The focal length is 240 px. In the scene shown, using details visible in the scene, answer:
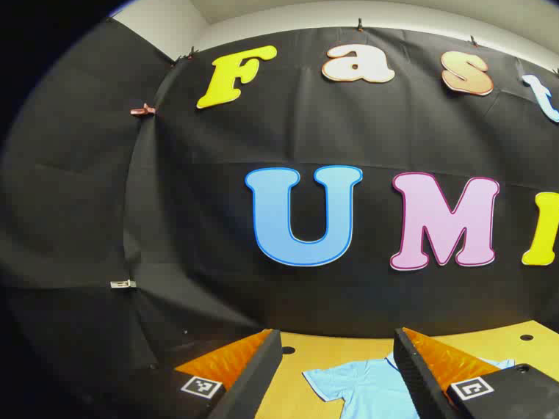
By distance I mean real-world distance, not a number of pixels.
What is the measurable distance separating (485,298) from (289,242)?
0.676 metres

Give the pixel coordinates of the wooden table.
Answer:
(304,413)

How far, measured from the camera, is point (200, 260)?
2.480 feet

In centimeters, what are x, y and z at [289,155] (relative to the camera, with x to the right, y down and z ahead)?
(2.2, -17.9, 68.0)

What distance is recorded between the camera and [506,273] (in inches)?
18.56

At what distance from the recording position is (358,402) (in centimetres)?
33.2

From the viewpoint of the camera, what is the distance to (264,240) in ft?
2.259

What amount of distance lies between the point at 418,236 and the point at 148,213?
893 mm

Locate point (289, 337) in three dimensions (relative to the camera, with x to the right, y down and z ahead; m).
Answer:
(0.005, 0.500, 0.719)

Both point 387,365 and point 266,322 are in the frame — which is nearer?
point 387,365

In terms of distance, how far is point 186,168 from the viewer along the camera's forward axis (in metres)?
0.770

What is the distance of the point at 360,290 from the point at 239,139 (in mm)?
637

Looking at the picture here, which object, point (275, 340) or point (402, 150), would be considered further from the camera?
point (402, 150)

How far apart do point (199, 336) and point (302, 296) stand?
0.441 metres

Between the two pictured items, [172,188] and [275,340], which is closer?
[275,340]

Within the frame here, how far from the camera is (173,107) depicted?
0.813 metres

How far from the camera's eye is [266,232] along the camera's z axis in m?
0.688

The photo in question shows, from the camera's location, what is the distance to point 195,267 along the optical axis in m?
0.761
